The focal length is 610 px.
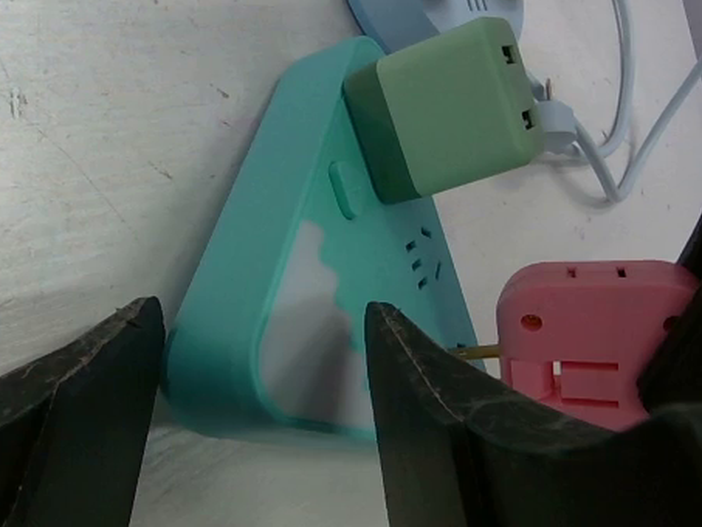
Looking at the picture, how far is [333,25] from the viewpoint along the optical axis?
23.5 cm

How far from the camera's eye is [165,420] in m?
0.164

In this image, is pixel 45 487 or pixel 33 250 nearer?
pixel 45 487

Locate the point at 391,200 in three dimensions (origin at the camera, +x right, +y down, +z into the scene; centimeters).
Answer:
(1.2, -1.9, 18.5)

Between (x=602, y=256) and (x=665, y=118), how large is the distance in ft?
0.420

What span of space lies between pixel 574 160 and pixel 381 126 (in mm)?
238

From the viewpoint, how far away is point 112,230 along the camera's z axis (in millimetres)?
159

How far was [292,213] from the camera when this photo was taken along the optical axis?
150mm

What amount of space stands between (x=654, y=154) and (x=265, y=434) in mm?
443

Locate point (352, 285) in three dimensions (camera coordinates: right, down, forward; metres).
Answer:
(0.000, 0.006, 0.165)

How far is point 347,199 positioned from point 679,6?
57.0cm

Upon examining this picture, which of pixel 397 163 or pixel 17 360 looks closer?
pixel 17 360

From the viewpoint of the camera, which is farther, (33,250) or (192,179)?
(192,179)

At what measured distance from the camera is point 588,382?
182 millimetres

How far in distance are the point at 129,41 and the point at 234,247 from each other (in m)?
0.073

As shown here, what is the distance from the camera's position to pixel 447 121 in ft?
0.554

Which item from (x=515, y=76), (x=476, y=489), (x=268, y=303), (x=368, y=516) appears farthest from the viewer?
(x=368, y=516)

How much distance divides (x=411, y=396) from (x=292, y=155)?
90 millimetres

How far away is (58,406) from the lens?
8.2 cm

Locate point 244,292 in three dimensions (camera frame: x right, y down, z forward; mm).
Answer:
(-25, 7, 138)

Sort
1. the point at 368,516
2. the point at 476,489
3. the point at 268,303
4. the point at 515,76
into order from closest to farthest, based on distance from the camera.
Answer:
the point at 476,489 < the point at 268,303 < the point at 515,76 < the point at 368,516

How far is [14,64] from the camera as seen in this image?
144mm

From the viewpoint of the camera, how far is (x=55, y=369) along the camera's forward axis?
0.094 meters
